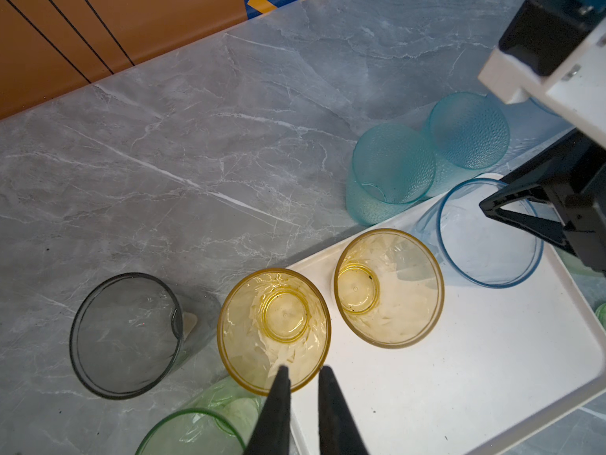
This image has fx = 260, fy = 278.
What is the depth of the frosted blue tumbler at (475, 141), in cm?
25.6
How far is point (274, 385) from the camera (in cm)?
8.3
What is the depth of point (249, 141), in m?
0.383
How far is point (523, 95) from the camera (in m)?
0.150
